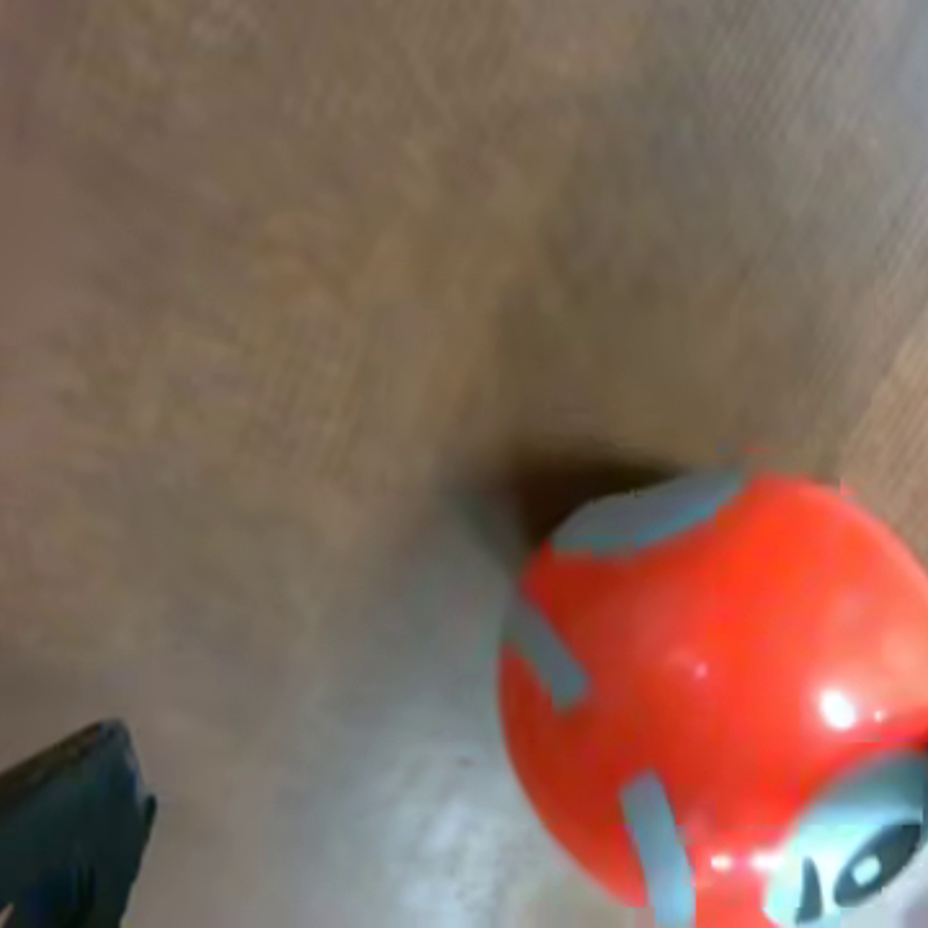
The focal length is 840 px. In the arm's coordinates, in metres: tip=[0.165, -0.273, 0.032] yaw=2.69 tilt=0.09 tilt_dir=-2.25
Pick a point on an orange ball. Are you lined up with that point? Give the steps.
Orange ball: pixel (738, 671)
Where the gripper would land: (548, 762)
Error right in the picture ≈ 0.019 m
Error up in the picture ≈ 0.015 m
Picture right, in the arm's axes = (cos(yaw), sin(yaw)) = (cos(2.69), sin(2.69)) = (-0.900, 0.436)
Picture up, in the arm's axes = (-sin(yaw), cos(yaw)) = (-0.436, -0.900)
Move = error right * picture right + error up * picture up = 0.019 * (-0.900, 0.436) + 0.015 * (-0.436, -0.900) = (-0.024, -0.005) m
Target = tip + move = (0.165, -0.273) + (-0.024, -0.005) = (0.141, -0.278) m
Length of the move = sqrt((-0.024)^2 + (-0.005)^2) = 0.025 m
Lined up (within 0.02 m)? 0.025 >= 0.02, so no
